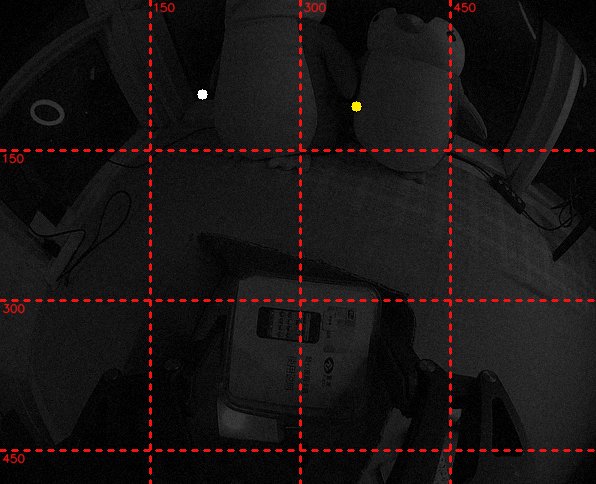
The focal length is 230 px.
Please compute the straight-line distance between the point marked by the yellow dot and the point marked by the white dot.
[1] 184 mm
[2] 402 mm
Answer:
2
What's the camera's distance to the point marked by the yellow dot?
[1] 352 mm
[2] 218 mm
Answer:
2
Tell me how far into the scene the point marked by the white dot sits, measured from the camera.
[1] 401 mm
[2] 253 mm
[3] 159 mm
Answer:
1
